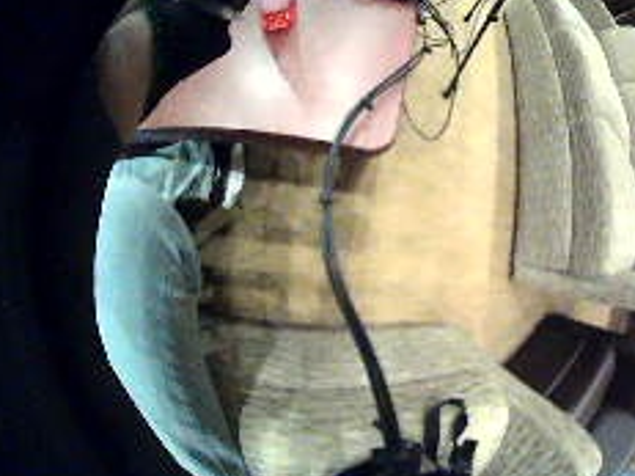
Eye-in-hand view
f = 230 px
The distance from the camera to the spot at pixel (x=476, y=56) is 27in.
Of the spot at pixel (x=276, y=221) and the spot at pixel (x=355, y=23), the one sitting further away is the spot at pixel (x=276, y=221).
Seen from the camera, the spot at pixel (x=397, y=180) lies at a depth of 29in.
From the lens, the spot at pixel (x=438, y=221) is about 29in away.
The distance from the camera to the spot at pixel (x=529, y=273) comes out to 24in.
